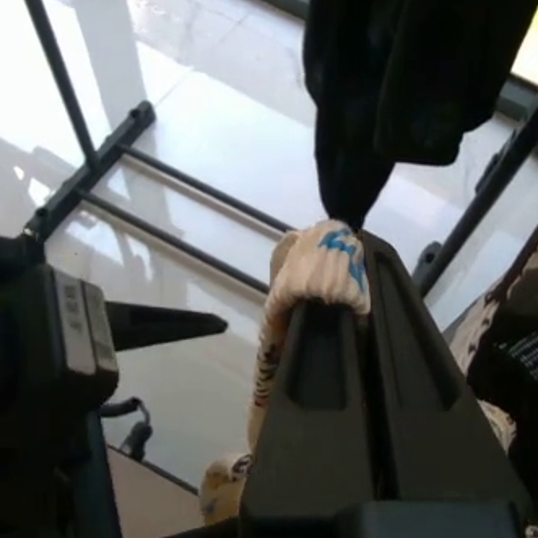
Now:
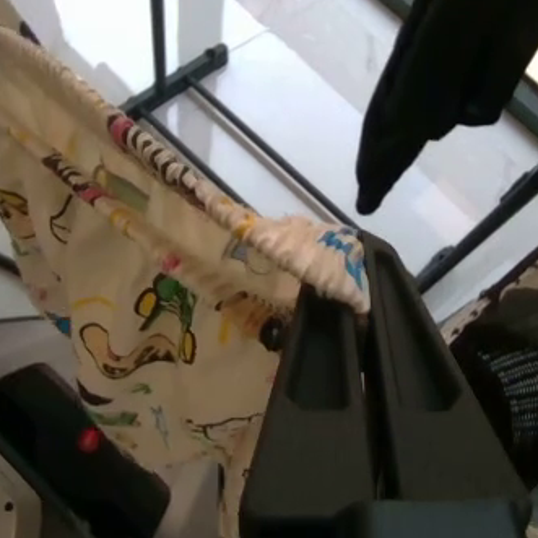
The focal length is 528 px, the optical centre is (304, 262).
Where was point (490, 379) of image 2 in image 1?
[513, 365]
